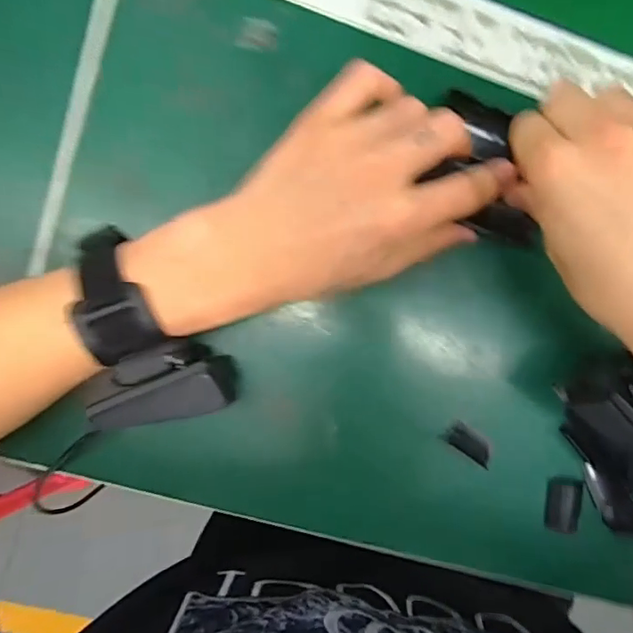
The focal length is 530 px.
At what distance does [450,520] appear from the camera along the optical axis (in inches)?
13.55

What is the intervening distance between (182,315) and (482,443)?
193mm

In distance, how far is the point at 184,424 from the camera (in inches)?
13.35

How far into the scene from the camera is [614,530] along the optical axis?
31.1 centimetres

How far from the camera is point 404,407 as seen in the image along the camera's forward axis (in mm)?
366

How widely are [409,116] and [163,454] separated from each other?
0.239 m

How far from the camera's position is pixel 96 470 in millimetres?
332

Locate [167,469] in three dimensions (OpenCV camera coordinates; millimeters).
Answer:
(-87, 95, 336)

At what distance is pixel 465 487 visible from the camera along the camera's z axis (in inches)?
13.57

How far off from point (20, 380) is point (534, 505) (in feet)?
1.010

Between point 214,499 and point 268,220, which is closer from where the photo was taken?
point 268,220

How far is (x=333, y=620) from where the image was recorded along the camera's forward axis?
0.267 metres

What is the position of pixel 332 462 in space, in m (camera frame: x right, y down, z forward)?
(0.013, 0.103, 0.364)

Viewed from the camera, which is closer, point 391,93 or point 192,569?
point 391,93

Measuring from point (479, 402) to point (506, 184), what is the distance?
0.145 meters

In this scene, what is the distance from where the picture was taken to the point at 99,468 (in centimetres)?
33.3

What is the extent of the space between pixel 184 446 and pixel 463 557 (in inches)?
7.69

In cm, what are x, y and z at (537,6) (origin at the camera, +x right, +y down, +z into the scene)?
(19.0, -26.1, 44.4)

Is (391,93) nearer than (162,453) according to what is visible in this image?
Yes

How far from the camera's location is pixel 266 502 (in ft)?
1.148

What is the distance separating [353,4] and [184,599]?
0.348m
